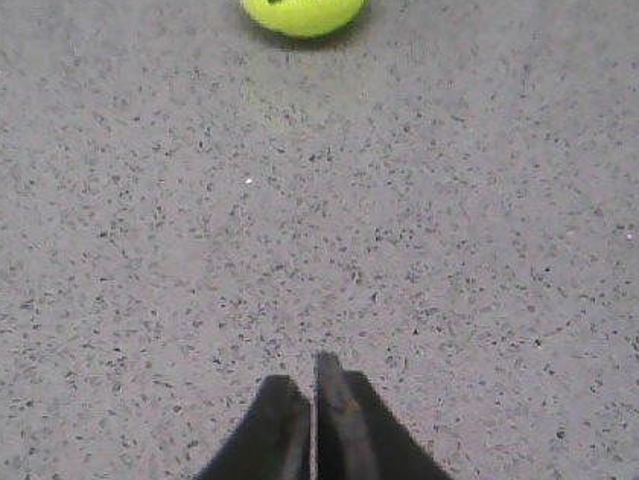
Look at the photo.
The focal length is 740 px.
**Estimate the camera's range to the spot at pixel column 480, row 89. Roughly is fine.**
338 mm

**Please tell me the depth of the spot at pixel column 181, row 381 as seen from the camera. Roughly is fine.**
243 mm

**Give me the range from the camera to the spot at pixel column 257, row 38. Roughly is fine.**
363 mm

**Checking: how far is the spot at pixel column 181, row 381 from the spot at pixel column 473, row 186? Roughly is fine.**
138 mm

**Compute the norm of the vector from the spot at pixel column 257, row 38 to the spot at pixel column 510, row 403. Roughly is fine.**
214 mm

